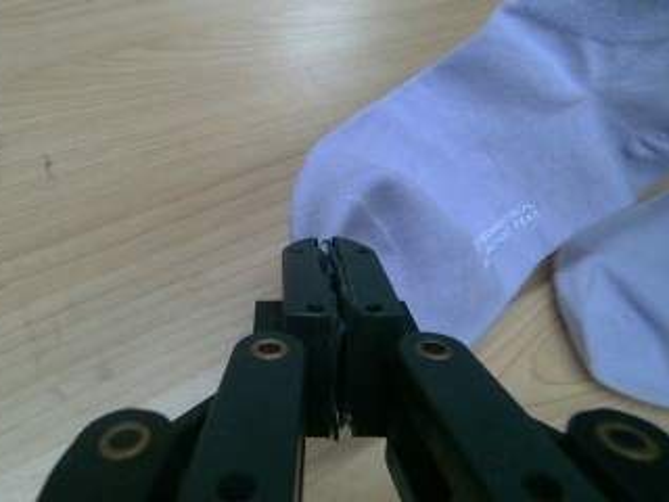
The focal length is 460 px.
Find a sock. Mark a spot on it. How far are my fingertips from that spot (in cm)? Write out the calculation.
Where the fingertips would meet: at (317, 281), depth: about 11.4 cm
Sock: at (519, 141), depth: about 16.0 cm
Forward = object depth - fingertip depth = 16.0 - 11.4 = 4.6 cm
Right of the fingertips: about 7.6 cm
Down from the fingertips: about -4.6 cm
Total distance = sqrt(forward^2 + right^2 + down^2) = sqrt(4.6^2 + 7.6^2 + (-4.6)^2) = 10.0 cm
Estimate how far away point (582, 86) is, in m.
0.154
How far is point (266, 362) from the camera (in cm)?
6.9
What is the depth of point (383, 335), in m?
0.075
